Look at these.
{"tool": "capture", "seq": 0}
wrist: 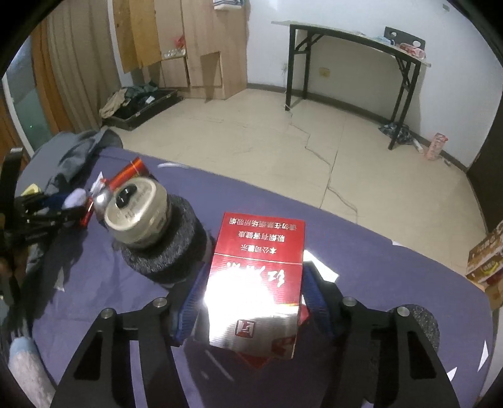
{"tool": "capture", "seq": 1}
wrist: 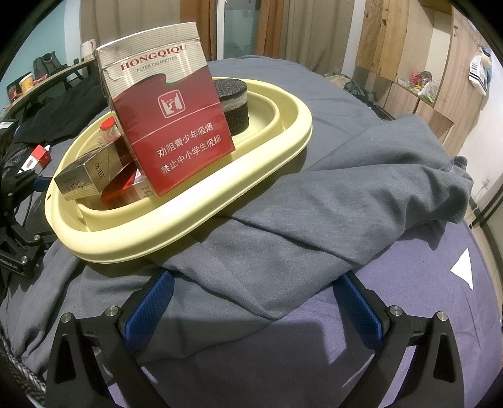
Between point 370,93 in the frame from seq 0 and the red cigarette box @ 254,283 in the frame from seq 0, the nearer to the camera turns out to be the red cigarette box @ 254,283 in the frame from seq 0.
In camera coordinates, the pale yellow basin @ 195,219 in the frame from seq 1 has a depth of 10.1 centimeters.
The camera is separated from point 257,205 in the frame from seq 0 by 21.7 centimeters.
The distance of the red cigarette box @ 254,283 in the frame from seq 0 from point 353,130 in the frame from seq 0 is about 146.3 centimeters.
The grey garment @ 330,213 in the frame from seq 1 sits 11.5 centimeters from the camera.
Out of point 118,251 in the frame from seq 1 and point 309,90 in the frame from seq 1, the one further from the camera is point 309,90 in the frame from seq 1.
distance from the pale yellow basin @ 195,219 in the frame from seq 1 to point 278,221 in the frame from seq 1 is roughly 4.8 centimeters
